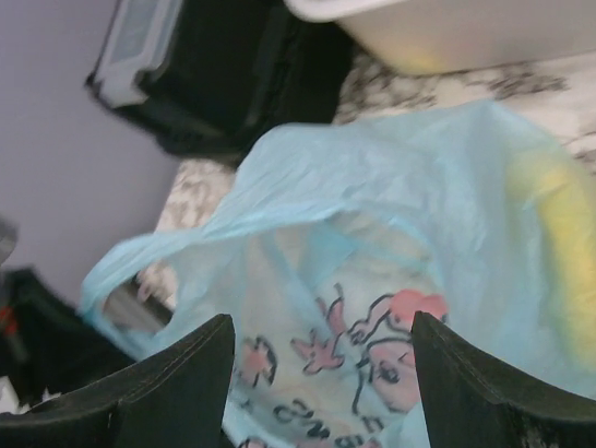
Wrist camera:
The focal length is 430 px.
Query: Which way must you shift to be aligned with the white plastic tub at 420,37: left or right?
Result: Right, that's it.
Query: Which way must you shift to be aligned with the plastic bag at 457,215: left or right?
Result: Right, that's it.
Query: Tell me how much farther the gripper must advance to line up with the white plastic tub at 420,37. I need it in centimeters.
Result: It's 29.7 cm.
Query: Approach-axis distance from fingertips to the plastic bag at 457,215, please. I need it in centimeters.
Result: 9.8 cm or so.
